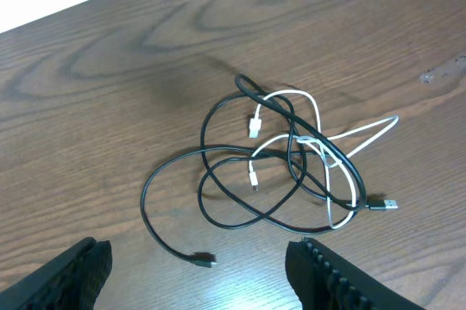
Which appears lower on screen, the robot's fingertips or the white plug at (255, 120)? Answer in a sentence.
In the picture, the robot's fingertips appear lower than the white plug at (255, 120).
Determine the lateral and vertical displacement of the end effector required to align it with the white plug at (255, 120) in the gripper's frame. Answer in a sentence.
Move 7.4cm right and 5.0cm down.
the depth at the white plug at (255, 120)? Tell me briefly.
Roughly 37.1cm from the viewpoint.
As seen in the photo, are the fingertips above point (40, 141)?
No.
